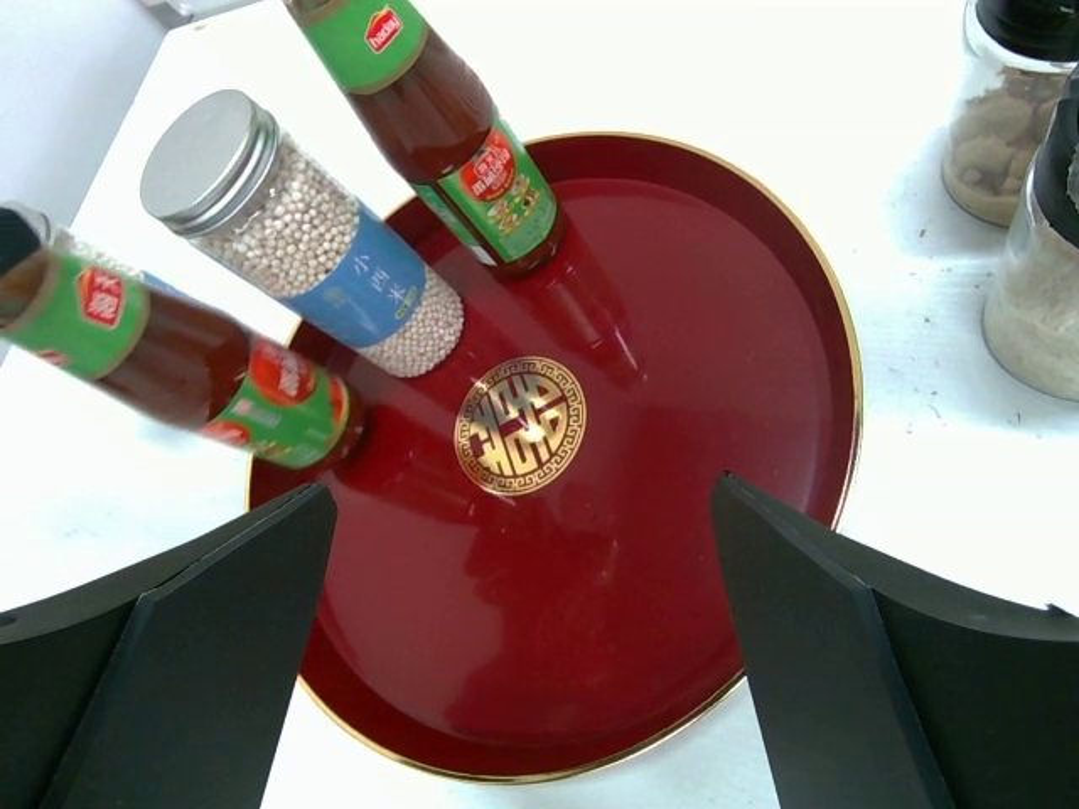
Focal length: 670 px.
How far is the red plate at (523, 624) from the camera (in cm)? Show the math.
Actual size ≈ 28.7 cm
Opposite edges: (571, 137), (587, 769)
Size in pixels = sqrt((587 - 571)^2 + (769 - 137)^2) = 632 px
Distance = focal length * actual size / size in pixels = 670 * 28.7 / 632 = 30.4 cm
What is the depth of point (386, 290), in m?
0.300
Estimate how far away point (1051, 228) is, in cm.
17.0
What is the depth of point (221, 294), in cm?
46.6
